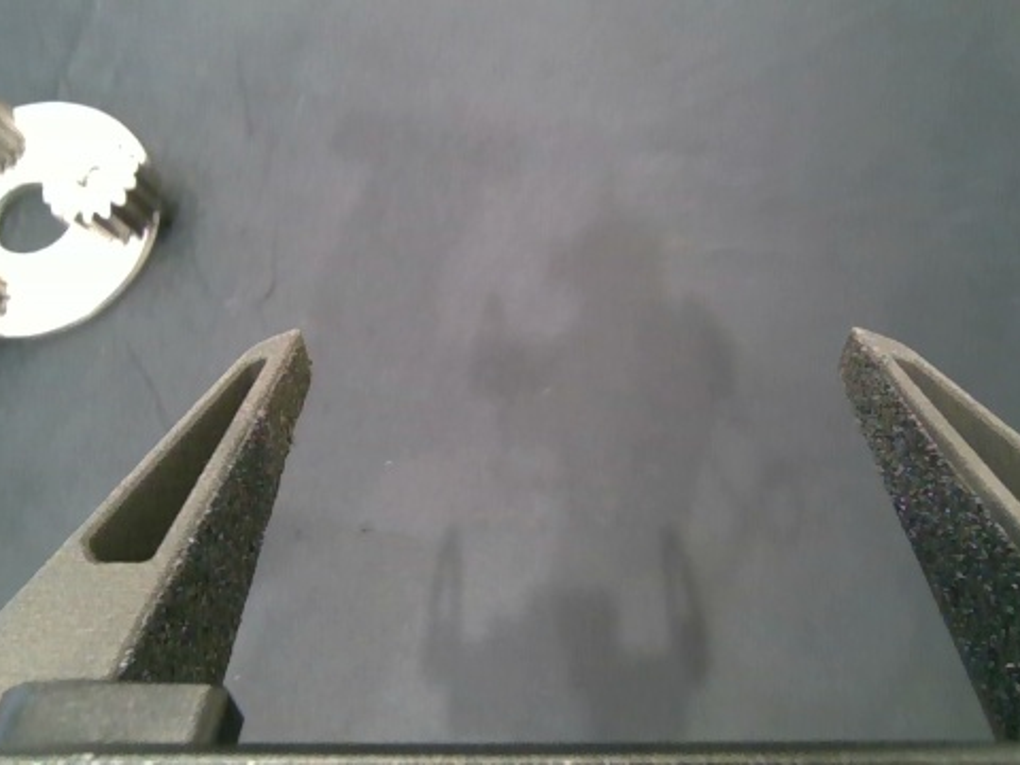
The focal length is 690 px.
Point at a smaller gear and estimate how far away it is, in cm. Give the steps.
Location: (103, 198)
Opposite edges: (72, 222), (152, 172)
Apparent size = √((152 - 72)² + (222 - 172)²) = 94 px
Physical size ≈ 4.7 cm
Depth = focal length × physical size / apparent size = 690 × 4.7 / 94 = 34.5 cm
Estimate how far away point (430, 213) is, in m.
0.38
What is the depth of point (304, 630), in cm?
32.7
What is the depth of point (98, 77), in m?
0.41
